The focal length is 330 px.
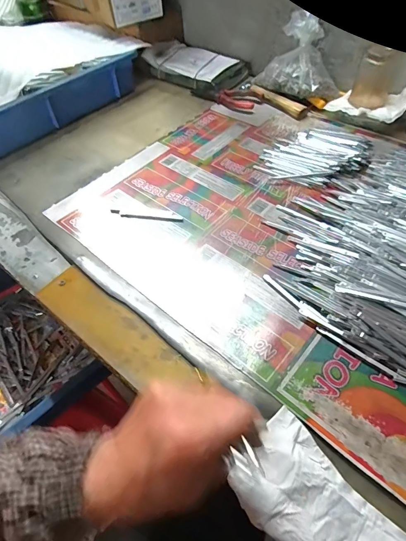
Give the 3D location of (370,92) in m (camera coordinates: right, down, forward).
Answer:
(0.279, -0.297, 0.549)

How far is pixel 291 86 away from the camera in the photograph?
595 mm

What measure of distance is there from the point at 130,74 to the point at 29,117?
0.226m

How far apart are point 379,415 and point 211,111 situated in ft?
1.837

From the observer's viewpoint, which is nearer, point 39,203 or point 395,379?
point 395,379

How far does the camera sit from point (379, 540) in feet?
0.739

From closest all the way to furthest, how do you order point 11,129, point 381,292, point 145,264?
1. point 381,292
2. point 145,264
3. point 11,129

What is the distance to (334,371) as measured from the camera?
31.2cm

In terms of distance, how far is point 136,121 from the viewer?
2.012 ft

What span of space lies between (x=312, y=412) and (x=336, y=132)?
45.2 centimetres

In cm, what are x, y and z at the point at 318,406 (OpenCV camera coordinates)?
(10.2, 12.0, 29.1)

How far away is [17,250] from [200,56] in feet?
1.866

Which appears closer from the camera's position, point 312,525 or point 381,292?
point 312,525

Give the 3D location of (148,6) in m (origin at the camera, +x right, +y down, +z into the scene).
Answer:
(-0.109, -0.526, 0.655)

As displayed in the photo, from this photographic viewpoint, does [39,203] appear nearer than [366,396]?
No

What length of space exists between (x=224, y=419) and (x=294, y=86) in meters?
0.595

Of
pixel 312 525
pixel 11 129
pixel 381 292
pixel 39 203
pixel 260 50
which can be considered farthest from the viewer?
pixel 260 50

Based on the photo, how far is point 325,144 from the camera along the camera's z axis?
501 mm

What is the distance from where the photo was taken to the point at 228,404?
8.27 inches

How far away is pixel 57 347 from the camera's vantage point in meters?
0.526

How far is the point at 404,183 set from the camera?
417mm

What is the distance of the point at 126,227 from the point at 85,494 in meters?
0.317

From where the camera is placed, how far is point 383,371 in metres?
0.309
